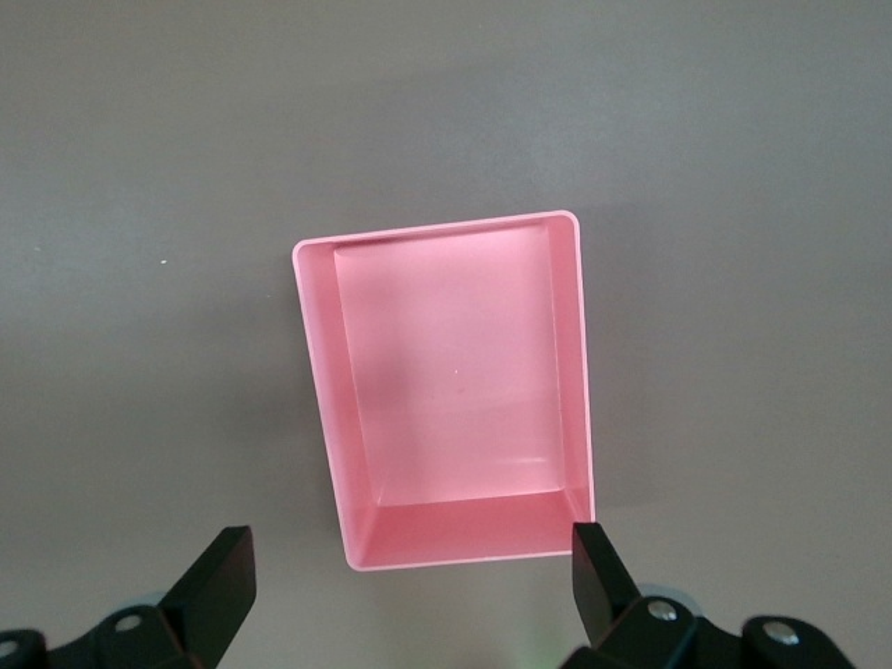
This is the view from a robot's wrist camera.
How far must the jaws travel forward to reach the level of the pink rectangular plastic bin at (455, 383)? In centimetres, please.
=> 41.4 cm
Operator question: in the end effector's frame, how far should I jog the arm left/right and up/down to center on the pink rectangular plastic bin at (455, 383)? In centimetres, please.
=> 2.1 cm right, then 3.9 cm down
